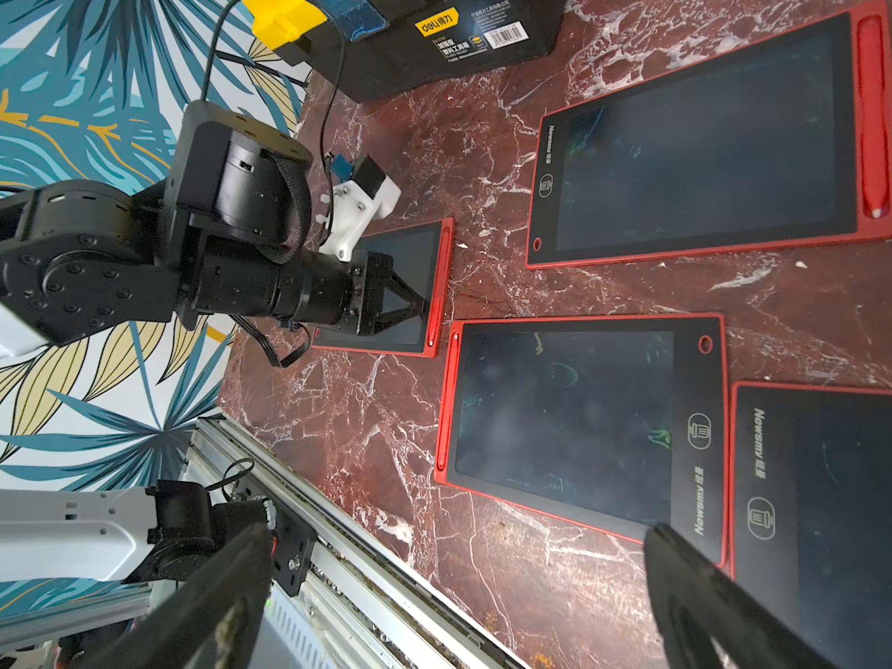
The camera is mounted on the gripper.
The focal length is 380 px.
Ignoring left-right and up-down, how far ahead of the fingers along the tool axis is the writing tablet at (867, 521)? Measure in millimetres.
69 millimetres.
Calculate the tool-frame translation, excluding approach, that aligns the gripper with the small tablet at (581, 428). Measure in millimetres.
Right: 93 millimetres / down: 100 millimetres.
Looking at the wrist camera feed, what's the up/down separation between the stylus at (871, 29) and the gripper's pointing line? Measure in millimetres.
Up: 138 millimetres.
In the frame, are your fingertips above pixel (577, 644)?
Yes.
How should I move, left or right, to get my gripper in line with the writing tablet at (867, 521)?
Right.
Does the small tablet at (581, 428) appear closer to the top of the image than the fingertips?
Yes.
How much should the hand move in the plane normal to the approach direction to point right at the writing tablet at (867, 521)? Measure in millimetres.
Right: 208 millimetres / down: 78 millimetres.
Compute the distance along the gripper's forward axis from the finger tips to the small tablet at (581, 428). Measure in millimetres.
160 millimetres.
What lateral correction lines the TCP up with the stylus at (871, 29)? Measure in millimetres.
Right: 251 millimetres.
